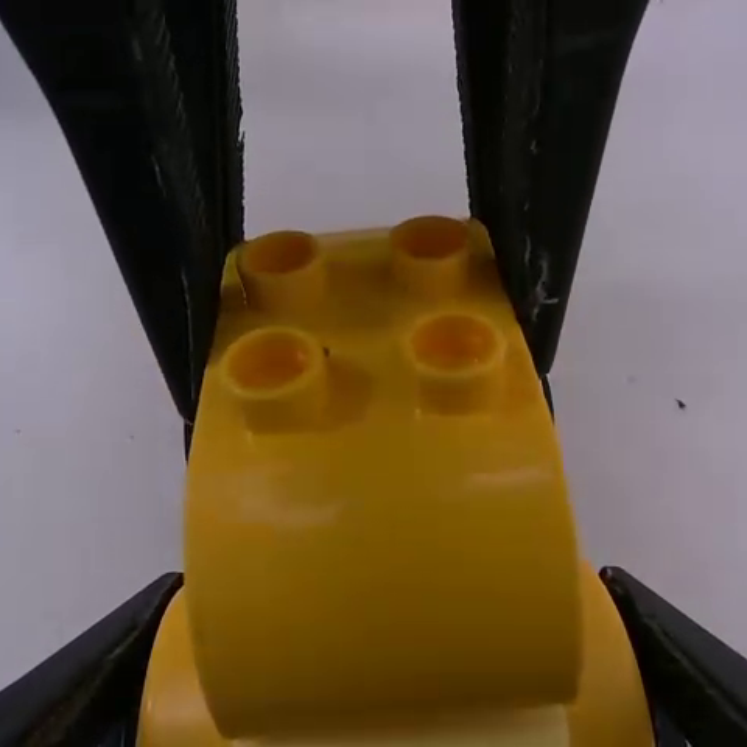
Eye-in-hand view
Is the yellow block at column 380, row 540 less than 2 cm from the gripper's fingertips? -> no
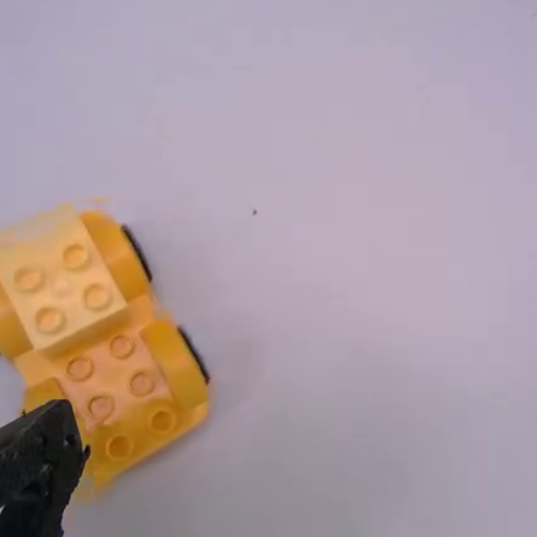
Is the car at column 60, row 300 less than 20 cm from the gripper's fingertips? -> yes
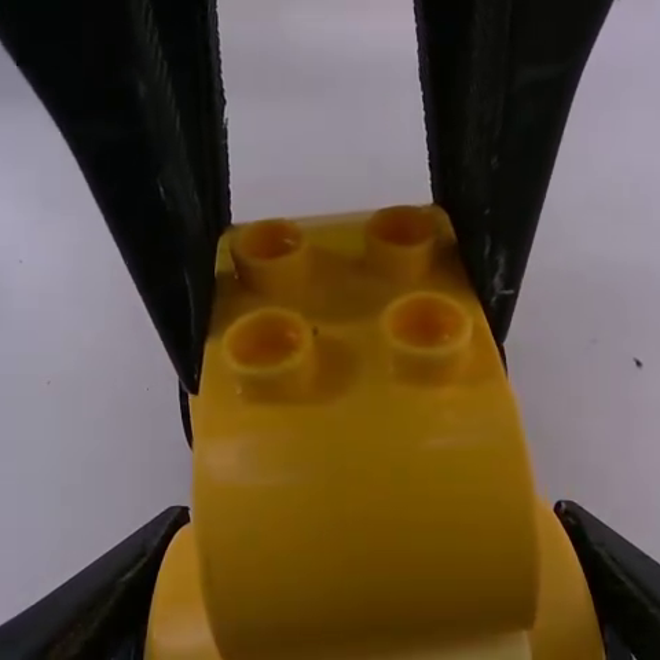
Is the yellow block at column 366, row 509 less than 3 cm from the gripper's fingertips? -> no
